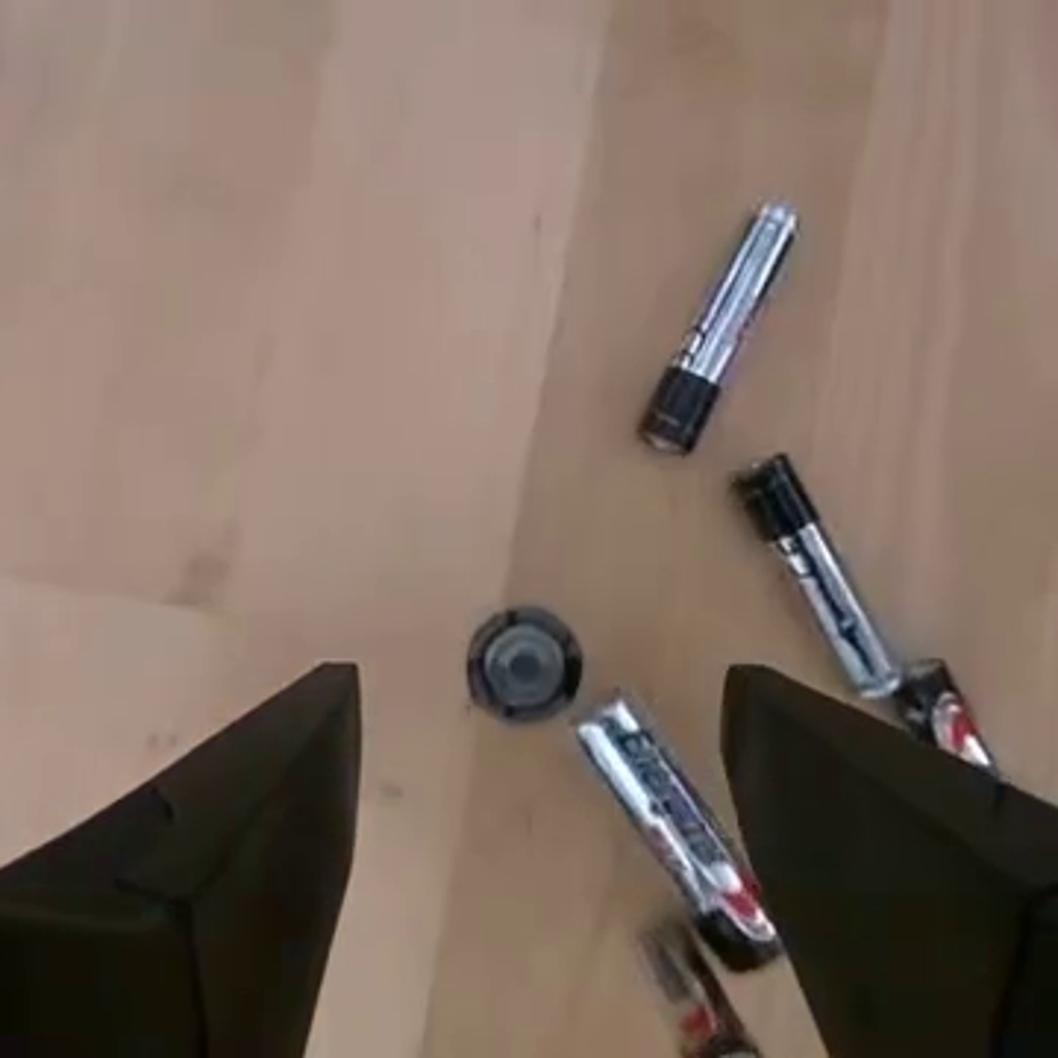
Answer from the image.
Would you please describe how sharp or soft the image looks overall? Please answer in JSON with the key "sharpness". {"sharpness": "somewhat soft and blurry"}
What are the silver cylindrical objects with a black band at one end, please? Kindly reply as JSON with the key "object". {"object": "batteries"}
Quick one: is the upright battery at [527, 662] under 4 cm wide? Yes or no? yes
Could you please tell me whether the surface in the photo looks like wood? Yes, the surface has a light brown wood grain.
